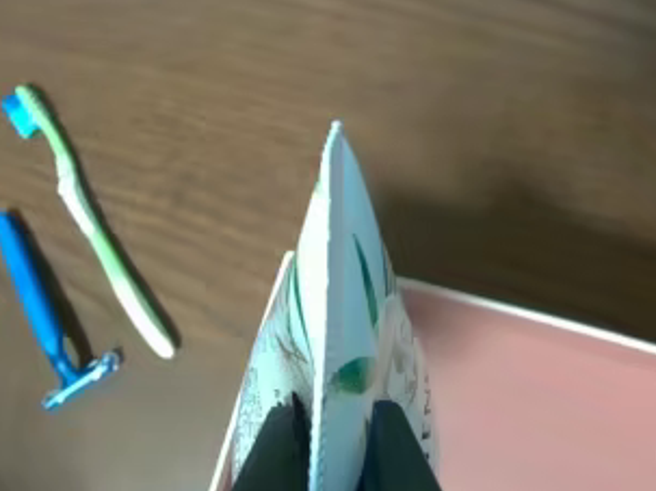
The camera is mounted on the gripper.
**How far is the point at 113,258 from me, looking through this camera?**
Around 378 millimeters.

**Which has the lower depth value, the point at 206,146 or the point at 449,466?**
Should be the point at 449,466.

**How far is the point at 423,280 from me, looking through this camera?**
I'd say 353 millimeters.

